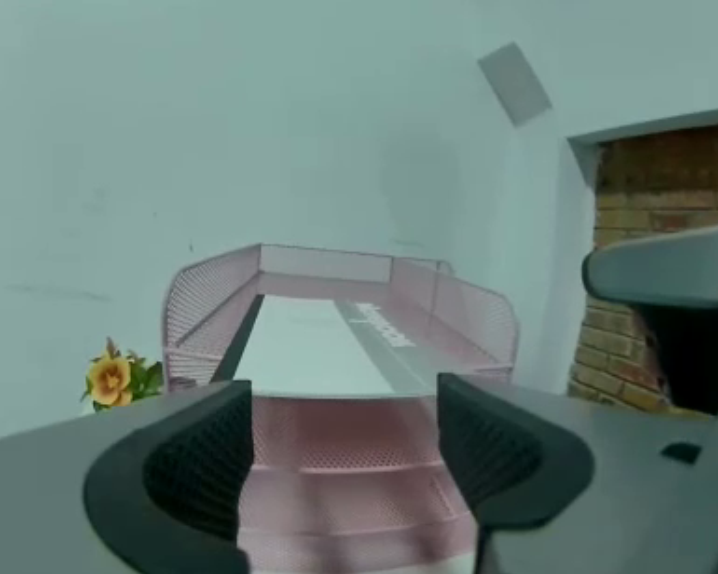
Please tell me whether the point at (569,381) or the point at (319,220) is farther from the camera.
point at (569,381)
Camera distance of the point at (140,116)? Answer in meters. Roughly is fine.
0.38
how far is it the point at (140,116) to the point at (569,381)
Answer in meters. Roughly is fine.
1.25
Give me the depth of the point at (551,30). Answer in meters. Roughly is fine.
0.52
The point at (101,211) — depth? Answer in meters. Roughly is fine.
0.39
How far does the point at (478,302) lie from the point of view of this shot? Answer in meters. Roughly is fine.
0.22
